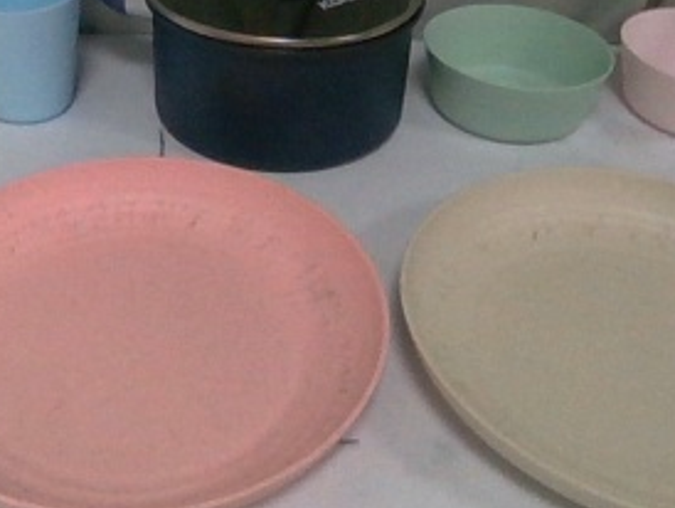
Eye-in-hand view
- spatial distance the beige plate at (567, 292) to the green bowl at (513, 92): 14.3 cm
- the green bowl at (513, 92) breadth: 11.0 cm
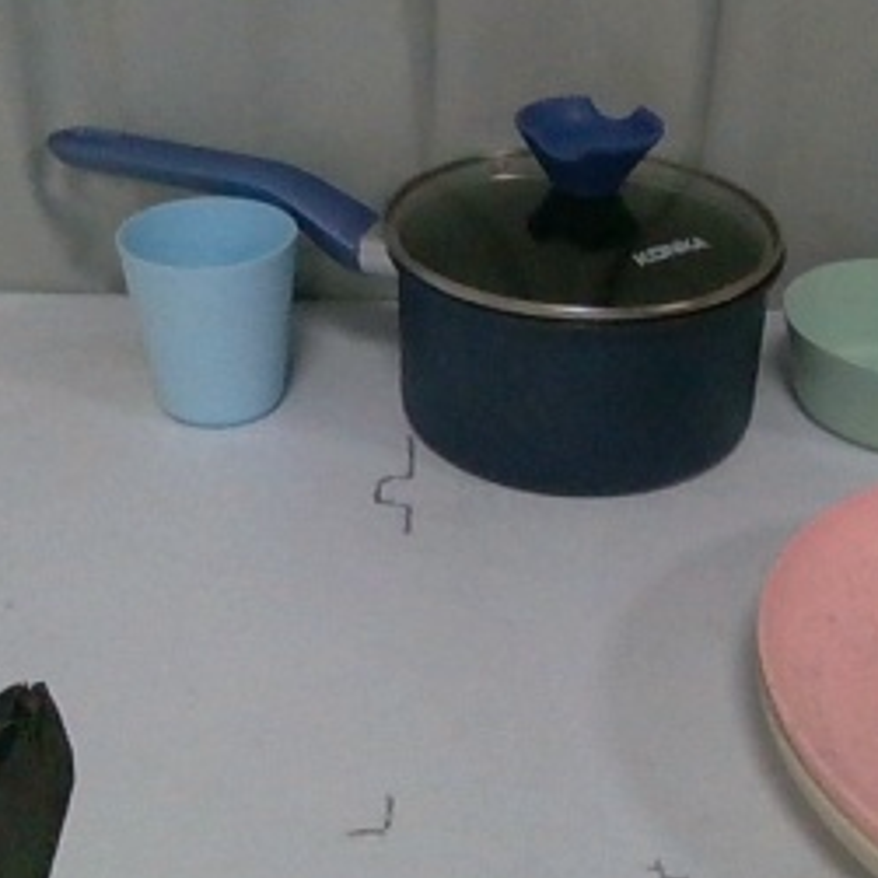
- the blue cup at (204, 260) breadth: 6.3 cm
